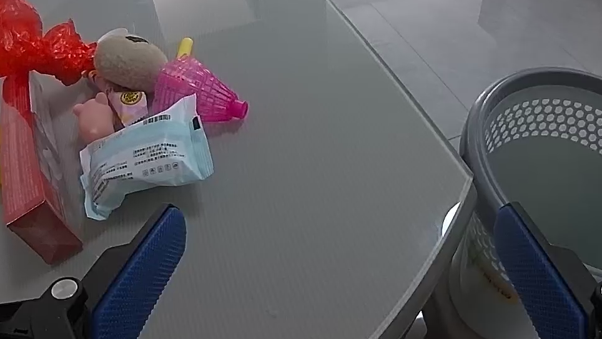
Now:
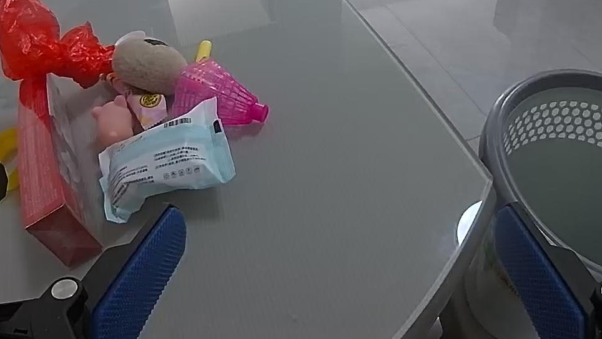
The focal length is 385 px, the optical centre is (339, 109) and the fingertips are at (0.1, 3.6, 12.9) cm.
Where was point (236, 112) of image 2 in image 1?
[216, 109]
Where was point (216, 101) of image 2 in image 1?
[196, 97]
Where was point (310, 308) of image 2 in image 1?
[291, 303]
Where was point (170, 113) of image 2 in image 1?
[150, 110]
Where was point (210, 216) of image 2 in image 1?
[191, 212]
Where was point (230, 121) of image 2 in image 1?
[210, 117]
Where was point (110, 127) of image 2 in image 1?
[91, 124]
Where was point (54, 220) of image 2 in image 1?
[35, 217]
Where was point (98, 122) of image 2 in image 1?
[80, 120]
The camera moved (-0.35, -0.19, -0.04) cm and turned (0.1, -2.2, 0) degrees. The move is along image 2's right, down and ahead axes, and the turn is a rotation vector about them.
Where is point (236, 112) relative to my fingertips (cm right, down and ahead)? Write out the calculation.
Match in image 1: (216, 109)
Lens distortion: small
With the camera's turn undone = (216, 109) rotated by (-0.1, 2.2, 0) degrees = (232, 110)
Shift in x = 232 - 236 = -4 px, too small to triangulate
Depth ~ 27.7 cm
Right of the camera ~ -7.6 cm
Down from the camera ~ 0.2 cm
From the fingertips = (right, down, depth) - fingertips = (-7.6, 0.2, 27.7) - (0.1, 3.6, 12.9) = (-7.7, -3.4, 14.8) cm
Between the fingers? no
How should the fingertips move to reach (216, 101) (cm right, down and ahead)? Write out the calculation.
Match in image 1: (196, 97)
Lens distortion: small
With the camera's turn undone = (196, 97) rotated by (-0.1, 2.2, 0) degrees = (213, 98)
Shift in x = 213 - 216 = -3 px, too small to triangulate
Depth ~ 27.0 cm
Right of the camera ~ -9.0 cm
Down from the camera ~ -0.7 cm
From the fingertips = (right, down, depth) - fingertips = (-9.0, -0.7, 27.0) - (0.1, 3.6, 12.9) = (-9.1, -4.3, 14.1) cm
Between the fingers? no
